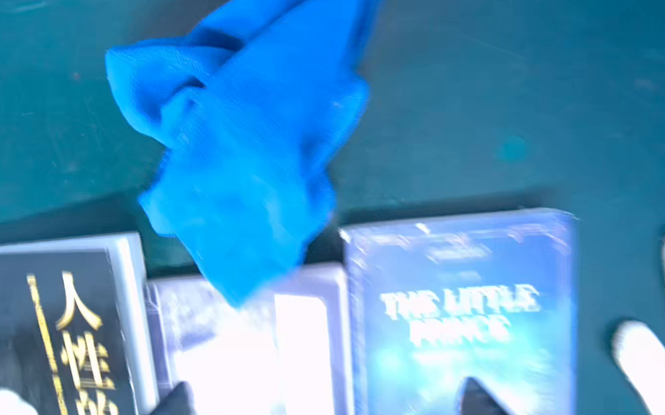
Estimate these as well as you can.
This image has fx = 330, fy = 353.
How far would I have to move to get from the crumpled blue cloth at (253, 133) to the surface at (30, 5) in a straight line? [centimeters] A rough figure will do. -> 17 centimeters
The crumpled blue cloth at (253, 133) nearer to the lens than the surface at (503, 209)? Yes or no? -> yes
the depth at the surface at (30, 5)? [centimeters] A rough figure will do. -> 19 centimeters from the camera.
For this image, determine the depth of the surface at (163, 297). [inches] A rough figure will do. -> 8 inches or so.
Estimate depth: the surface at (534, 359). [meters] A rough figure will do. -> About 0.23 meters.
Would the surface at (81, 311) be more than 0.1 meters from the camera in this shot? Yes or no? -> yes
